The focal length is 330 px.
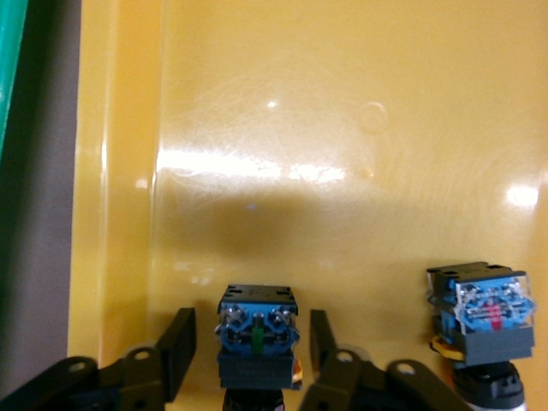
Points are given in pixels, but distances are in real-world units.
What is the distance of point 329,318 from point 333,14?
15.6 centimetres

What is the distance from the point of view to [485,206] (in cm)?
17.4

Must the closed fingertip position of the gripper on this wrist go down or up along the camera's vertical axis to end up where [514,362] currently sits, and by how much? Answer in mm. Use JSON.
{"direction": "down", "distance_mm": 25}

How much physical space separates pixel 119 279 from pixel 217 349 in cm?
6.2

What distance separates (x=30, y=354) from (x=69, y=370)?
0.09 meters

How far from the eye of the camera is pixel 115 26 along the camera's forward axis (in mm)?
136

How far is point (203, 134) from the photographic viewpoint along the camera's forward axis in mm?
166

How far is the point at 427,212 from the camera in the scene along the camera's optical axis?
0.566 feet

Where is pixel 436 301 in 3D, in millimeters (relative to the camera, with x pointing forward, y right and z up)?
(166, 81, -48)

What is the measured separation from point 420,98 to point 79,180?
166 millimetres

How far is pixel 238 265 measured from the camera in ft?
0.56

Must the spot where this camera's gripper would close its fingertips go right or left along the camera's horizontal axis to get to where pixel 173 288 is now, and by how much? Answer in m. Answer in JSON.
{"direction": "left", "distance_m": 0.042}

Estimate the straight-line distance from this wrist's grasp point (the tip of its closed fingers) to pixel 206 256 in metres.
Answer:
0.04

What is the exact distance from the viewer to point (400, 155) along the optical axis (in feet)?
0.56

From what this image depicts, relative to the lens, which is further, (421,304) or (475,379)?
(421,304)

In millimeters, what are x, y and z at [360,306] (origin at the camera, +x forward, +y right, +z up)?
(173, 44, -52)

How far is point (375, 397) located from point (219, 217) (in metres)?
0.10

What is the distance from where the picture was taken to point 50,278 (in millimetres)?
166

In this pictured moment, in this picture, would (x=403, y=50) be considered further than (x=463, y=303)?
Yes

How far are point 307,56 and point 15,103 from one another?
5.34 inches

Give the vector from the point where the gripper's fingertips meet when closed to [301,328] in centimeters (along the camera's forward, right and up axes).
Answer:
(0.9, 2.4, -0.4)

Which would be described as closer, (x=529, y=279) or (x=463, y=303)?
(x=463, y=303)

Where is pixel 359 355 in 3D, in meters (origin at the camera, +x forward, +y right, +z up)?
(0.115, 0.029, -0.052)

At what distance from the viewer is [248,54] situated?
165 millimetres

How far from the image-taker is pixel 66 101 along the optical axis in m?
0.16
